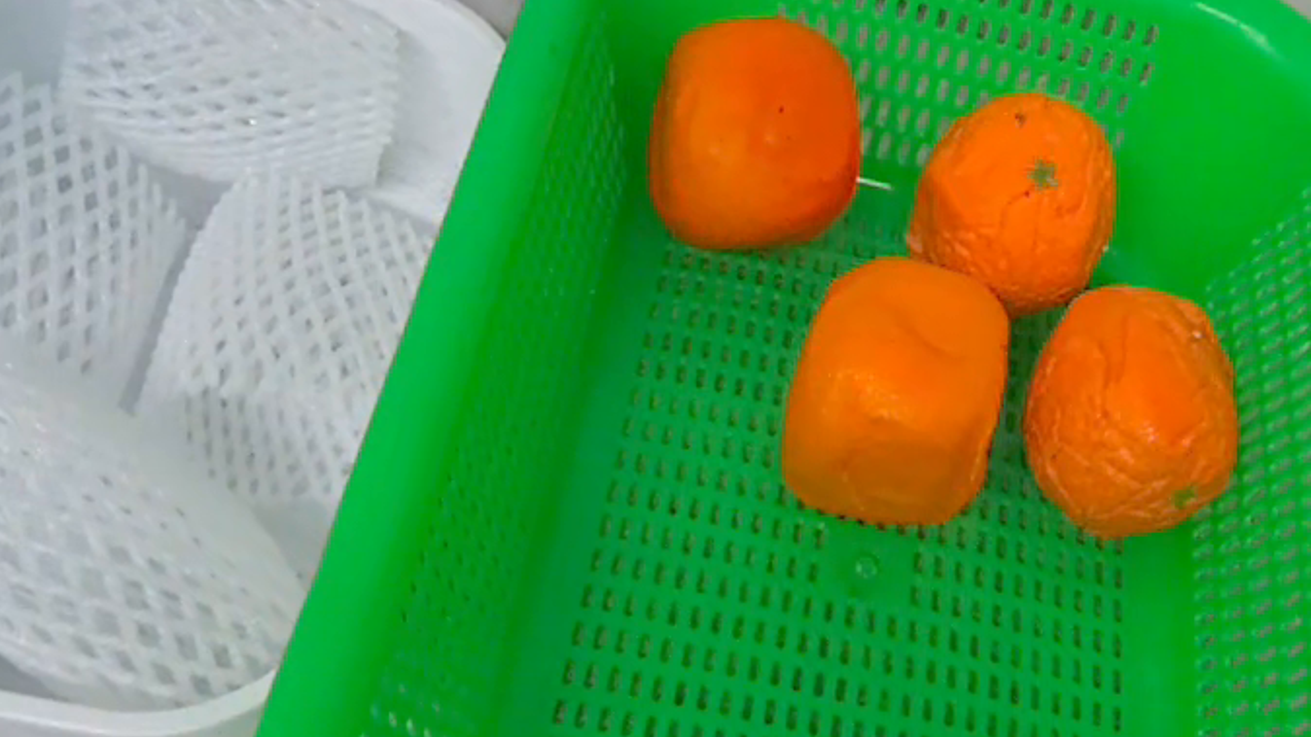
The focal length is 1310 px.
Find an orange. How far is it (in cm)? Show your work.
Pixel: (891, 407)
Edge pixels: (795, 371), (999, 414)
Size in the image = sqrt((999 - 795)**2 + (414 - 371)**2) = 208 px
Real size ~ 6.1 cm
Distance = focal length * real size / size in the image = 1310 * 6.1 / 208 = 38.4 cm
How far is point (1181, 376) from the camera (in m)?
0.389
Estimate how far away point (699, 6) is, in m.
0.447
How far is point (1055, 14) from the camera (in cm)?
44.6
